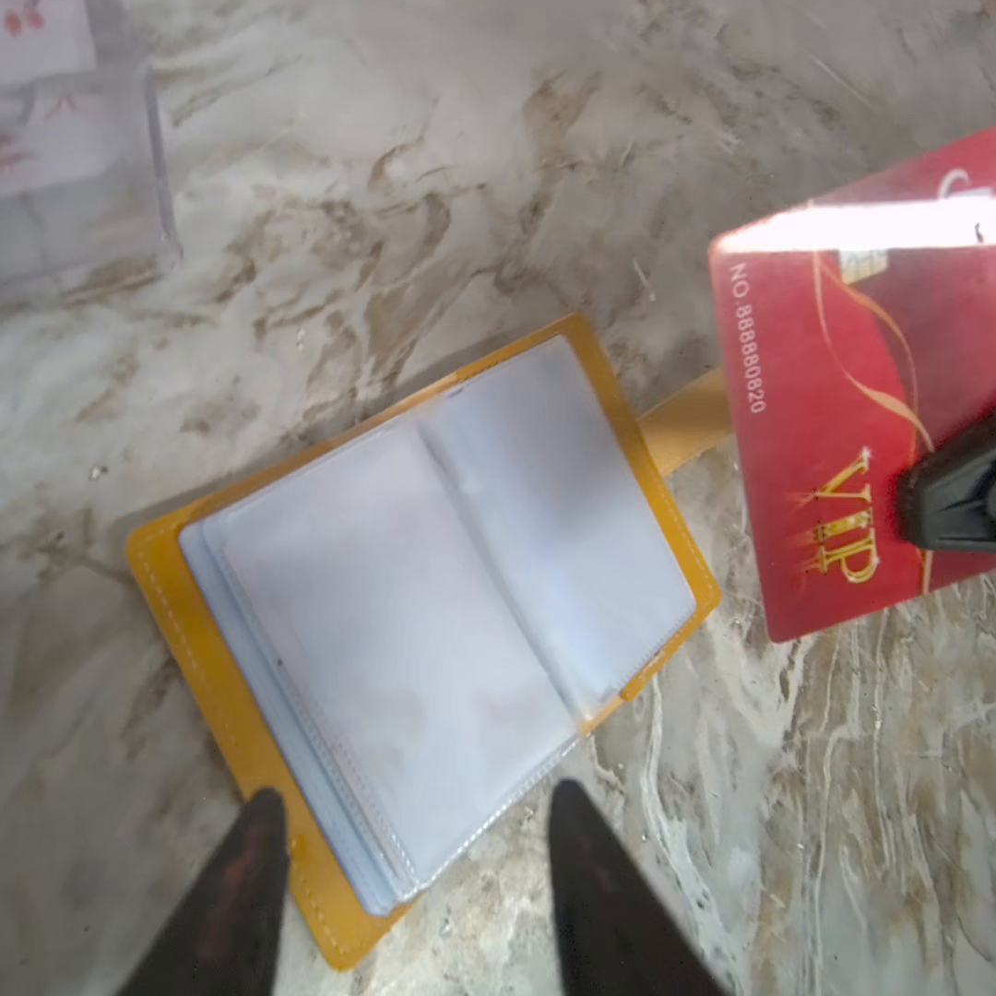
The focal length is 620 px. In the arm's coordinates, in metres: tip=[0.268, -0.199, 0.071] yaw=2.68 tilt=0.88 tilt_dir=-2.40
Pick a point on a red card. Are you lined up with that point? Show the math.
Red card: pixel (867, 288)
Going straight down, the gripper lands at: (312, 791)
Gap right in the picture ~ 0.070 m
Gap up in the picture ~ 0.083 m
Picture right, in the arm's axes = (cos(yaw), sin(yaw)) = (cos(2.68), sin(2.68)) = (-0.895, 0.445)
Picture up, in the arm's axes = (-sin(yaw), cos(yaw)) = (-0.445, -0.895)
Move = gap right * picture right + gap up * picture up = 0.070 * (-0.895, 0.445) + 0.083 * (-0.445, -0.895) = (-0.100, -0.043) m
Target = tip + move = (0.268, -0.199) + (-0.100, -0.043) = (0.168, -0.242) m
Distance to move = sqrt((-0.100)**2 + (-0.043)**2) = 0.109 m
Lined up (within 0.02 m)? 0.109 >= 0.02, so no
